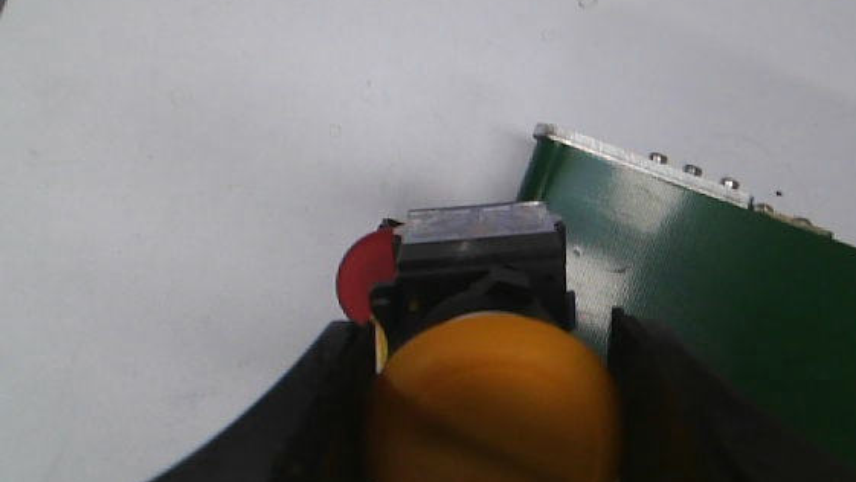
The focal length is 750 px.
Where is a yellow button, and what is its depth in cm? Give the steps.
Location: (493, 420)
Endpoints: (368, 436), (620, 436)
Apparent size = 620 − 368 = 252 px
True size ≈ 3.6 cm
Depth = focal length × true size ÷ apparent size = 750 × 3.6 ÷ 252 = 10.7 cm
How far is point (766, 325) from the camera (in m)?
0.273
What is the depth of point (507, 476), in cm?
10.5
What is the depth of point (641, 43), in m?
0.344
